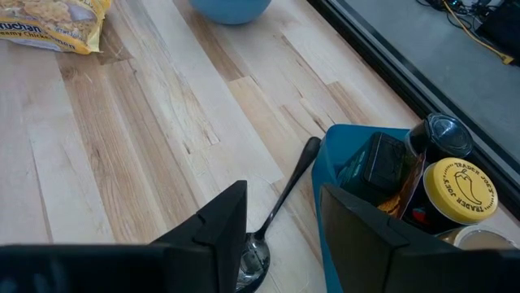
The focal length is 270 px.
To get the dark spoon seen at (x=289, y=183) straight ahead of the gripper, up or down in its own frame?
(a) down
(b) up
(a) down
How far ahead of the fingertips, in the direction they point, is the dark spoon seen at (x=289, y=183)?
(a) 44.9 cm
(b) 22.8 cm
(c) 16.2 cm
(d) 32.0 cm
(c) 16.2 cm
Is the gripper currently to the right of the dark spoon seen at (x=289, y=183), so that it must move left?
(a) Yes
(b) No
(b) No
